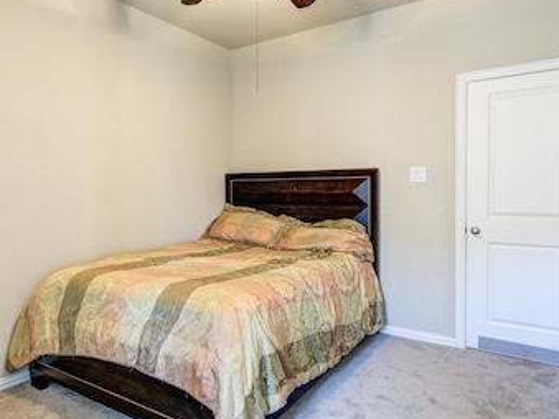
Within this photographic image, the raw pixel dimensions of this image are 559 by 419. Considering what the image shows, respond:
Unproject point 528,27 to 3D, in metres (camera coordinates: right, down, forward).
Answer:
(1.62, -1.21, 2.99)

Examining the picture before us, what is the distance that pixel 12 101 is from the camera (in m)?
2.43

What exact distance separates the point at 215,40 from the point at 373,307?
2.75m

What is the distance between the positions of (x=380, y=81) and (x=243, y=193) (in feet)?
5.16

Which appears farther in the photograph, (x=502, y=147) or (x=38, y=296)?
(x=502, y=147)

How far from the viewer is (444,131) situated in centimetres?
329

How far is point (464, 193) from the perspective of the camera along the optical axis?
127 inches

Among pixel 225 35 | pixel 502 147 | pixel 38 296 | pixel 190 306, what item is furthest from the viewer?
pixel 225 35

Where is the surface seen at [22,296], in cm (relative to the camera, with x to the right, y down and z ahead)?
(-160, 53, 252)

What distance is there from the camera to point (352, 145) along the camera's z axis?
3.65 m

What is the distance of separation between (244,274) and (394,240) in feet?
5.11

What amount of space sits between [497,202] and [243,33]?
8.13 feet

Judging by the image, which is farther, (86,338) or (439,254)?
(439,254)

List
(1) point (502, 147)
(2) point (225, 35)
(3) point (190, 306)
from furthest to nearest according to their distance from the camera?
(2) point (225, 35) > (1) point (502, 147) > (3) point (190, 306)

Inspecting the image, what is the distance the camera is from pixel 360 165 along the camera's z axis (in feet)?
11.9

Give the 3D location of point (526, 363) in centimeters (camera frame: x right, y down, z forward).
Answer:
(160, 100, 304)

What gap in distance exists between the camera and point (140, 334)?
1997 mm

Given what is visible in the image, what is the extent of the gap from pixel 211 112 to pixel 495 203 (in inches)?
97.6

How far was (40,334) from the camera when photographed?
2.36m

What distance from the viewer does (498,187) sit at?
3.13 m

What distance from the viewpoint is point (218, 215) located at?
413 cm

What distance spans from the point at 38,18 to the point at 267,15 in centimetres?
172
